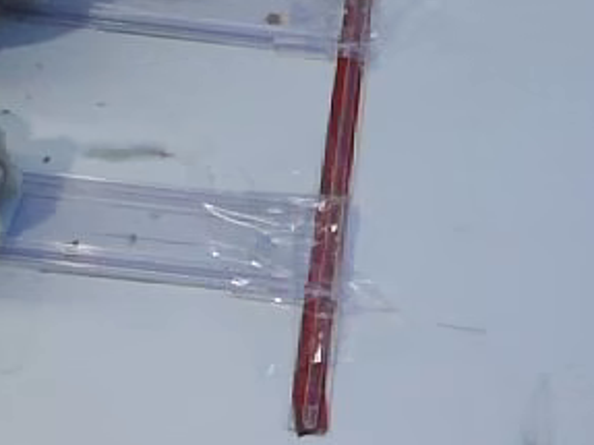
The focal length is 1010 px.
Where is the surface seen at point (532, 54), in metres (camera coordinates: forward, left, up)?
(0.392, -0.091, 0.065)

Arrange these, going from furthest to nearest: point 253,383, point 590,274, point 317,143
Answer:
point 317,143 > point 590,274 > point 253,383

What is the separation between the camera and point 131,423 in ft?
1.000

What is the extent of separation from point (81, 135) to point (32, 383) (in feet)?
0.320

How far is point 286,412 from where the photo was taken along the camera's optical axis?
308 mm

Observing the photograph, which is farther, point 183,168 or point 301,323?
point 183,168

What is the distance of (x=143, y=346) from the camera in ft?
1.048

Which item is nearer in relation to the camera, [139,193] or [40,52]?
[139,193]

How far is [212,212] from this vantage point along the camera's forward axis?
34.9cm

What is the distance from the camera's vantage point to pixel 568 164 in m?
0.363

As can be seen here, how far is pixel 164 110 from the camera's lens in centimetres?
37.4

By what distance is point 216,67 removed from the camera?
386 mm

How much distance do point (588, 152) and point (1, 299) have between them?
211mm

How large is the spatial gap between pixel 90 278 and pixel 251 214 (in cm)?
5.8

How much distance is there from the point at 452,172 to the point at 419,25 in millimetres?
72

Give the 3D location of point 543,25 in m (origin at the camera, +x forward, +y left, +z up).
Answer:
(0.401, -0.097, 0.078)

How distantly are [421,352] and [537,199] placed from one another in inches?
2.96

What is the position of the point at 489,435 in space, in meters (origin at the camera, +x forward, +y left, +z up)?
(0.304, -0.059, -0.065)

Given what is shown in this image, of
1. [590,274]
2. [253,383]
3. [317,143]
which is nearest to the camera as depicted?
[253,383]

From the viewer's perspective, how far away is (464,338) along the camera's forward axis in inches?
12.71

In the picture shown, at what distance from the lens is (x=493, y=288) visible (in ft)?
1.094

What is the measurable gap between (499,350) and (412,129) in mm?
94
